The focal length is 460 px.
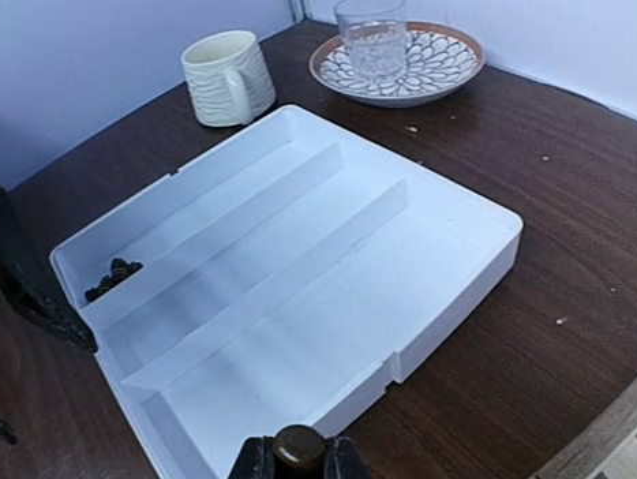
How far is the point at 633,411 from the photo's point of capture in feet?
0.686

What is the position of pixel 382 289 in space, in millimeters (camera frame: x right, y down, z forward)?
(46, 36, 328)

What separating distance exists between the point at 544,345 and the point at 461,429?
0.263ft

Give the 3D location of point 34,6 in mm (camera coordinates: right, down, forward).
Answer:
(-377, -309, 480)

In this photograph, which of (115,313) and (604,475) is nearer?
(604,475)

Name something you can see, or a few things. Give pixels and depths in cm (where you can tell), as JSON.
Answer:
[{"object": "ribbed mug", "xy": [223, 81], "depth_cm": 47.5}, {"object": "white tray", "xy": [461, 273]}]

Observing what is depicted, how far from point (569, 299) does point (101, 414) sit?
34.3 centimetres

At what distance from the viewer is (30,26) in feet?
1.611

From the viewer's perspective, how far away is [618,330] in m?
0.270

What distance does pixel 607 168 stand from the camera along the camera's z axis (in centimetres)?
37.6

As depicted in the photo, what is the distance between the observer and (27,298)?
0.165m

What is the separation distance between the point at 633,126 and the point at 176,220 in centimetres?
48.6

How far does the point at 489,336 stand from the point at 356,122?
284mm

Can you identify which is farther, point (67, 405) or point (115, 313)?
point (115, 313)

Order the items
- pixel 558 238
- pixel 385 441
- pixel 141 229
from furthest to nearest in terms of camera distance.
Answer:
1. pixel 141 229
2. pixel 558 238
3. pixel 385 441

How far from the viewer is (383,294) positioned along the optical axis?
325 mm

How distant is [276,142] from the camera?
0.462 metres

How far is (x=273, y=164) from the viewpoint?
452 mm
